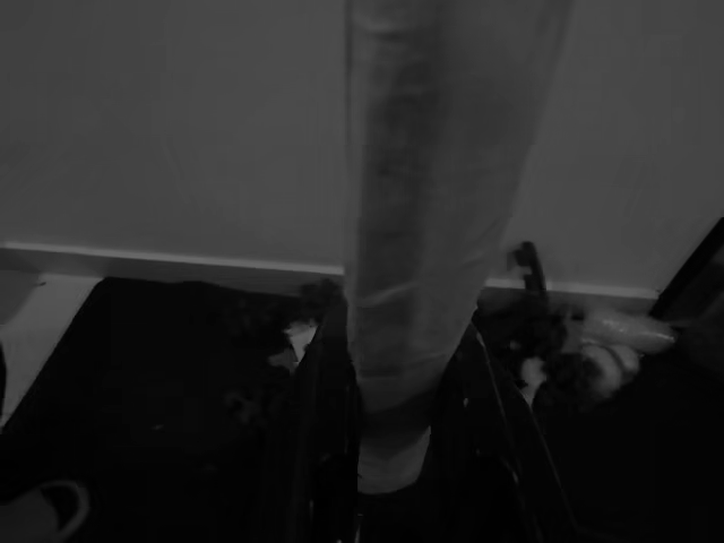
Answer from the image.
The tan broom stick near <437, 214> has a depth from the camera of 0.056m.
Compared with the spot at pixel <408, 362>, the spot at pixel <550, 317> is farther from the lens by 0.495m.
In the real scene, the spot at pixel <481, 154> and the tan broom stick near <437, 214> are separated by 0.009m, point to point.
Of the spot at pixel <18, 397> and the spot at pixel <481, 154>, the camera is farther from the spot at pixel <18, 397>.
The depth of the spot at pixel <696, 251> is 0.504m.
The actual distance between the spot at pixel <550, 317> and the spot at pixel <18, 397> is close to 0.657m.
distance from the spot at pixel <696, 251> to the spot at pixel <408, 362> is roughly 0.571m
